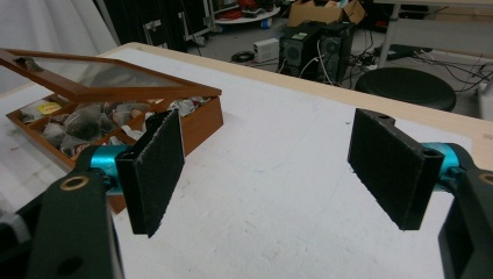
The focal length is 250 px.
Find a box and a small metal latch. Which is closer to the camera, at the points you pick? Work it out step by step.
Box: pixel (350, 14), depth ~ 228.3 cm
Small metal latch: pixel (24, 61), depth ~ 31.1 cm
Depths: 31.1 < 228.3
Closer to the camera: small metal latch
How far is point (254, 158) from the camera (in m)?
0.34
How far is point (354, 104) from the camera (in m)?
0.43
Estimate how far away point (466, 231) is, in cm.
6.2
